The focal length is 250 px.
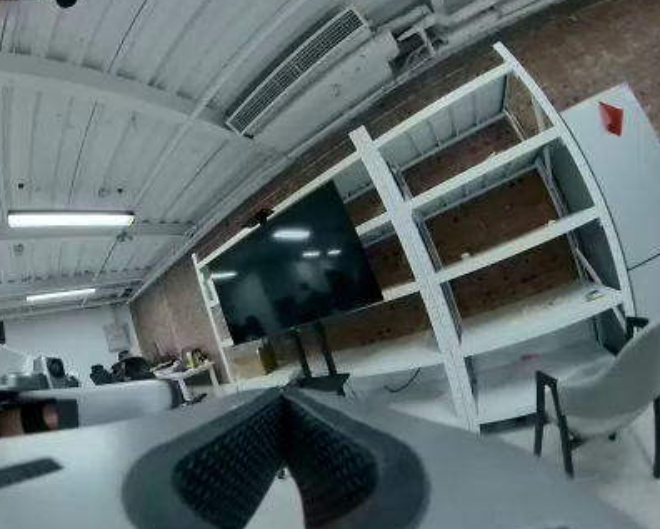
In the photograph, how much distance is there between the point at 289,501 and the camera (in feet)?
3.828

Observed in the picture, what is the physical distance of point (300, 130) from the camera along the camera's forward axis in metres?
2.166

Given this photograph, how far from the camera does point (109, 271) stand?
3.763m

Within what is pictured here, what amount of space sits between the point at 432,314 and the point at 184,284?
383.9cm

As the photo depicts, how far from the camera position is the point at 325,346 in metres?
1.648

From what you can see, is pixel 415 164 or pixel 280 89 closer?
pixel 280 89

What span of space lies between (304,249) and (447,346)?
98.7 centimetres

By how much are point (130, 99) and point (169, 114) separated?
1.061 ft

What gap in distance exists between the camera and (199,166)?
8.071ft

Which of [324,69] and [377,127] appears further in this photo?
[377,127]

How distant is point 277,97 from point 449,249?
174.1 cm

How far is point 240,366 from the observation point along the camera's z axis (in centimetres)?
224.5

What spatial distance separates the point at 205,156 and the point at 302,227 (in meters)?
1.708

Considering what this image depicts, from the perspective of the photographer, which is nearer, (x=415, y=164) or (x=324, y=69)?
(x=324, y=69)

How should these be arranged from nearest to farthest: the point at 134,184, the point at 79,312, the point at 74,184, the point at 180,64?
the point at 180,64
the point at 74,184
the point at 134,184
the point at 79,312

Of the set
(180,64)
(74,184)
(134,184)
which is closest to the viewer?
(180,64)

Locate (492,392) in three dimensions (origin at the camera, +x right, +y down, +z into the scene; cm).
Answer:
(106.0, 79.8, 140.5)

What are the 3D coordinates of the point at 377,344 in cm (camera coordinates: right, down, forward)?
(42.1, 68.7, 213.2)

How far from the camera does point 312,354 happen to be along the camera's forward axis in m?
2.569

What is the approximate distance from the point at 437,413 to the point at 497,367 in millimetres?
630

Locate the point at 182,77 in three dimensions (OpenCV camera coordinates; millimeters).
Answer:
(-1041, -1419, 1422)

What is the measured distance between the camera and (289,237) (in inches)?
61.10

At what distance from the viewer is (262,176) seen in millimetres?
2588
